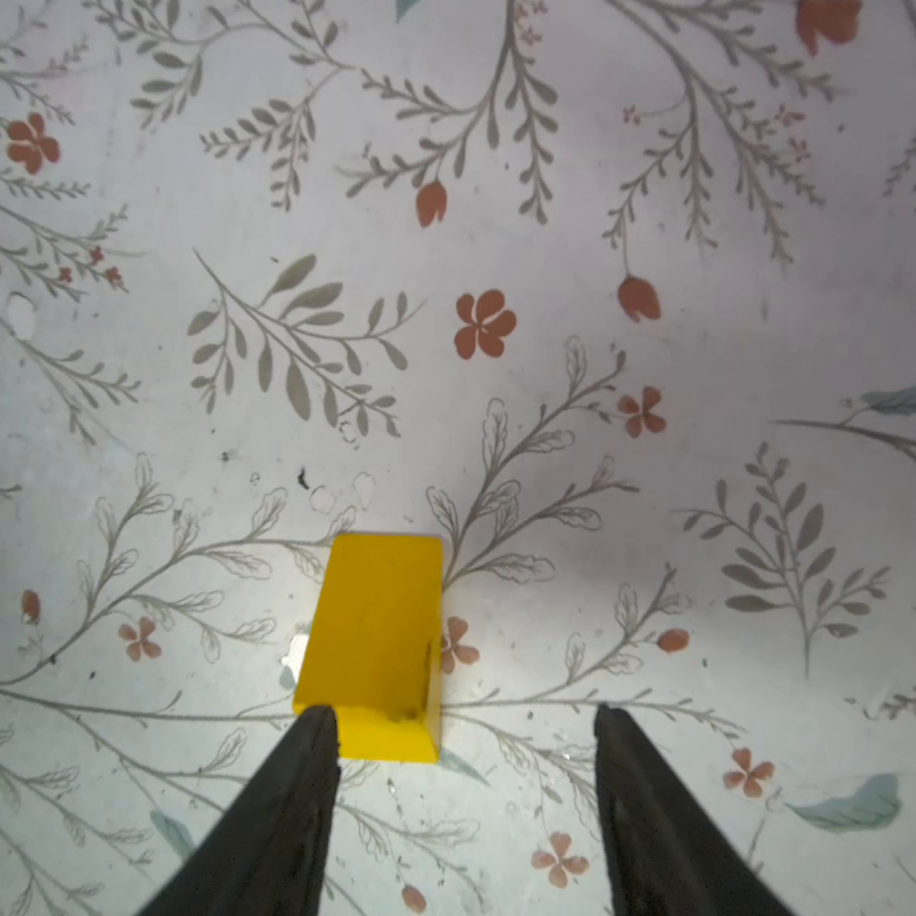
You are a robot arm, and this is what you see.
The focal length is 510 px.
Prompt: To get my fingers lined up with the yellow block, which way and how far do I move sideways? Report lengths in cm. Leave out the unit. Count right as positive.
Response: -2.0

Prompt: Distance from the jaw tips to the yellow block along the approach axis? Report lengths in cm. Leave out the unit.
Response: 2.1

